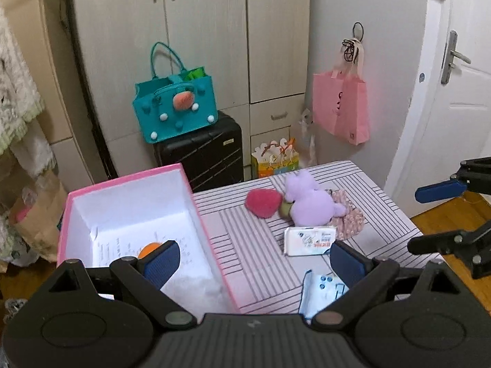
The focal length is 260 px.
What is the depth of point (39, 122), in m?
0.849
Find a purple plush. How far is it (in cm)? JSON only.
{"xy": [308, 202], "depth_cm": 41.2}
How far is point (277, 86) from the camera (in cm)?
123.8
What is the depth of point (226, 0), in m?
0.861
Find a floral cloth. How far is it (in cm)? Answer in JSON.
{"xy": [351, 212], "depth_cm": 43.0}
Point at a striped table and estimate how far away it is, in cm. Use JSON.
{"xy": [249, 247], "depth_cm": 41.4}
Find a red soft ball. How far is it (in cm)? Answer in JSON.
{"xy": [263, 202], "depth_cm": 45.1}
